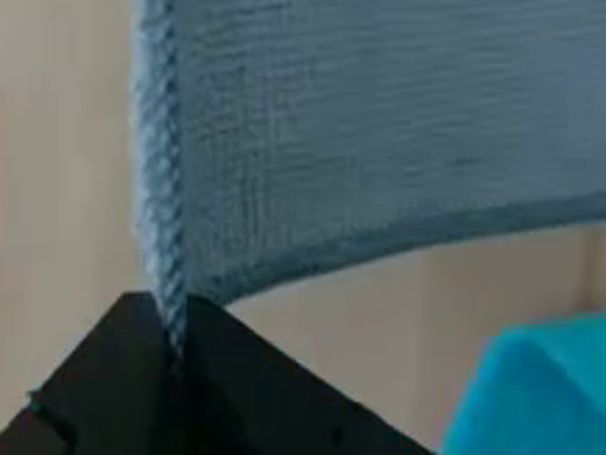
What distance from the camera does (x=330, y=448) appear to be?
2.80 inches

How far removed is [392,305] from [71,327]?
0.263 ft

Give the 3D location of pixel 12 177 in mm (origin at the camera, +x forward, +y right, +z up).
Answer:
(227, -75, 13)

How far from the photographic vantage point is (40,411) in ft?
0.24

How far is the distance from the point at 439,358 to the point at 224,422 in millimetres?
142

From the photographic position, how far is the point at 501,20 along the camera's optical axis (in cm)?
16.4

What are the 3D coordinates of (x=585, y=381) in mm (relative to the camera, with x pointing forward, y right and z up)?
(204, 55, -31)

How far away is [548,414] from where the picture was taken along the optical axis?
20.9 cm

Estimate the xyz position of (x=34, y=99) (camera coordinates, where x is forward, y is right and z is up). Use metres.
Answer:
(0.222, -0.068, 0.033)

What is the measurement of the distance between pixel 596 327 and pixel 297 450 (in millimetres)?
145

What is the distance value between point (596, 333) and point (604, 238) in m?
0.02

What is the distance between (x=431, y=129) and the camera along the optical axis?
15.4 cm

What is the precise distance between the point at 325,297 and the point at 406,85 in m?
0.08

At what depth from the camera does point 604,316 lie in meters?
0.20

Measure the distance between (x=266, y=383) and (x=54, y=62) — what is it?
160 millimetres

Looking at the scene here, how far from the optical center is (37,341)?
23.2 centimetres

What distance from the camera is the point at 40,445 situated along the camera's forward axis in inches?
2.62

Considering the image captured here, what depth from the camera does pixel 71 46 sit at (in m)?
0.22
